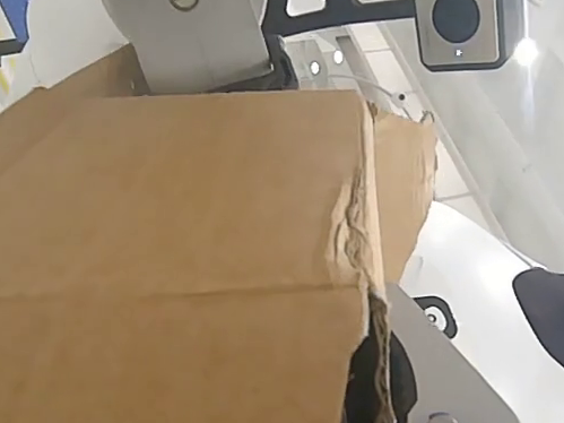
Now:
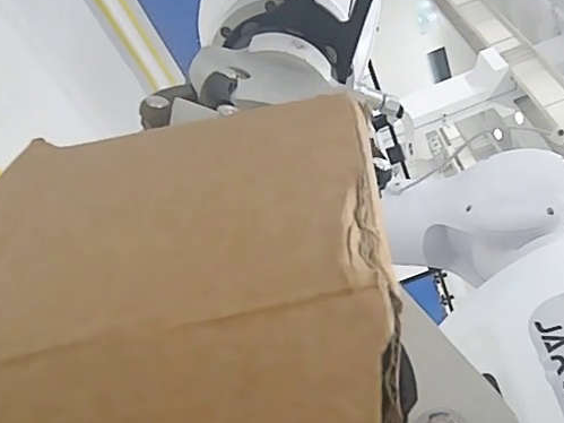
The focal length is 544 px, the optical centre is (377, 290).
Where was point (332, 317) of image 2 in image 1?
moved
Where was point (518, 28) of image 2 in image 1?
out of view
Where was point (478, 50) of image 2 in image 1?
out of view
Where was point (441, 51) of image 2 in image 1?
out of view
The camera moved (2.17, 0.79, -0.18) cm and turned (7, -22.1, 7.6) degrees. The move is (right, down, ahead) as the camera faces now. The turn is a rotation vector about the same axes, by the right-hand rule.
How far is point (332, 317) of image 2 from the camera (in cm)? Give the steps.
In image 1: it moved, so can't triangulate
Depth by eye ≈ 8.0 cm
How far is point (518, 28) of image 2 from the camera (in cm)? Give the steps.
In image 1: out of view, so can't triangulate
Depth by eye ≈ 761.8 cm
